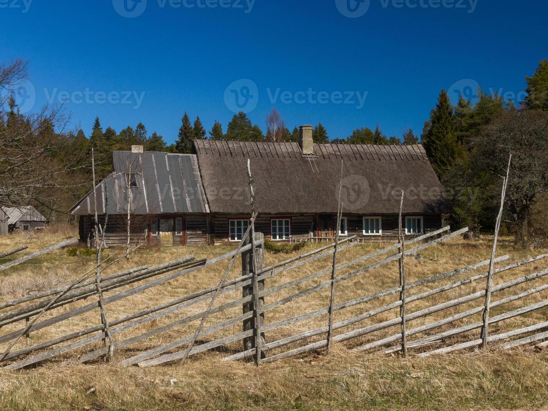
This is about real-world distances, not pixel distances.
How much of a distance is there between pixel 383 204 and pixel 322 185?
9.61ft

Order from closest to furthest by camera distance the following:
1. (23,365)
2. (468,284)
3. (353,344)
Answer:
(23,365)
(353,344)
(468,284)

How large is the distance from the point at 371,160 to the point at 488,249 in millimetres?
10155

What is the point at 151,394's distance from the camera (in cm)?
422

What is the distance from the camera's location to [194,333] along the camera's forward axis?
4990 mm

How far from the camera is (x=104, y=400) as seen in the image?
4.13 metres

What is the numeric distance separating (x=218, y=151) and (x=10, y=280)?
46.3 ft

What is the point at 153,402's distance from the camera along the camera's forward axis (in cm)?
412

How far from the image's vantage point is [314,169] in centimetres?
2374

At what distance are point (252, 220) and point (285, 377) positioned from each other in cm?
155

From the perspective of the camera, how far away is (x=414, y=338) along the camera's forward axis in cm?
599

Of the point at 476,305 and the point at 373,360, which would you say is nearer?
the point at 373,360

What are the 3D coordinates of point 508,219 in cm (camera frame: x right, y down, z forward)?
(952, 59, 1975)

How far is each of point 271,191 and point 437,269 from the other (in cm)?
1098

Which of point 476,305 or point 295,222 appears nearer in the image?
point 476,305

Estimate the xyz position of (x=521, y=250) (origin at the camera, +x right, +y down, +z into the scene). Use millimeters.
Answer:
(8105, 1463, 15958)

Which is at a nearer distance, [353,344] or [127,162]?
[353,344]

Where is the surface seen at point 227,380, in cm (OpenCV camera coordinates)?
(-44, 163, 450)

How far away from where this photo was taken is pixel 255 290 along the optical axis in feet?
16.6

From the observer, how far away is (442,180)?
26984mm

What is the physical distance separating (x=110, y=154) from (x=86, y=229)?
1673 cm

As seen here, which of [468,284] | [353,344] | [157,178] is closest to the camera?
[353,344]

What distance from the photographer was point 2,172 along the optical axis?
40.5 ft
